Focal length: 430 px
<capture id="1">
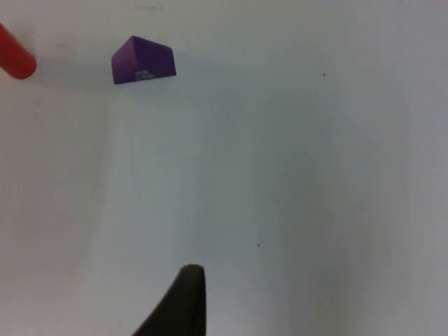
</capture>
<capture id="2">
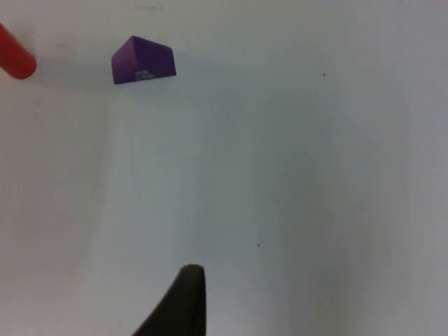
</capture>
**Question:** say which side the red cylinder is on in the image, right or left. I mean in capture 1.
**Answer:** left

